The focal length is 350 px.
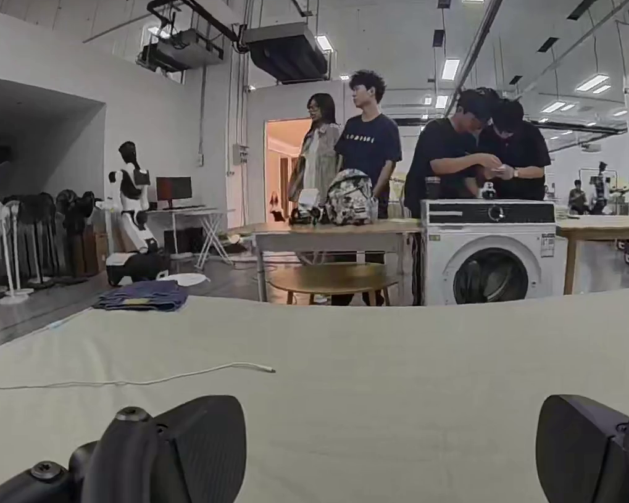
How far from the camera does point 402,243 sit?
1600 millimetres

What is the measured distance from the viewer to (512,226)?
1.308 meters

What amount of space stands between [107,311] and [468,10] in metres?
8.589

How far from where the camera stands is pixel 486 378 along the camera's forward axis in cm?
52.2

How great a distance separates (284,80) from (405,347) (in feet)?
21.234

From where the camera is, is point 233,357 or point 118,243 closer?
point 233,357

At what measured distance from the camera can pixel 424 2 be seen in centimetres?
607.1

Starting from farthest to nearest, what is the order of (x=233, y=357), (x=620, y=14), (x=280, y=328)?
(x=620, y=14), (x=280, y=328), (x=233, y=357)

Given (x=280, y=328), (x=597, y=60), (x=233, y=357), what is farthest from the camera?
(x=597, y=60)

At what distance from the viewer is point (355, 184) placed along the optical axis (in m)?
1.703

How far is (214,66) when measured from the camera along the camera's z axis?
231.22 inches

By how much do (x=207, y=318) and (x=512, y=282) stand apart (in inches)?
49.52

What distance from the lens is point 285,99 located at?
6.426 meters

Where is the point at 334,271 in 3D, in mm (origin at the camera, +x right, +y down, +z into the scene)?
(114, 116, 2003)

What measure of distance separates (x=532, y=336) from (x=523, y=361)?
129 mm

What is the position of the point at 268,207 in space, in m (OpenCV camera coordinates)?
(-0.911, -0.852, 6.810)

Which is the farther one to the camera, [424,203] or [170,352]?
[424,203]

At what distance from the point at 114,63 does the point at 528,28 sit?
346.54 inches

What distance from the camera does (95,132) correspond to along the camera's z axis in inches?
170.59

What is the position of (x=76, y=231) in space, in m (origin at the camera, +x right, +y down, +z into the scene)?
(-3.065, -0.220, 3.917)

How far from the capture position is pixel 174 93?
5.673 m

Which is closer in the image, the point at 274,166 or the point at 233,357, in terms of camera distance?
the point at 233,357

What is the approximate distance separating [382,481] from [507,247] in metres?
1.277
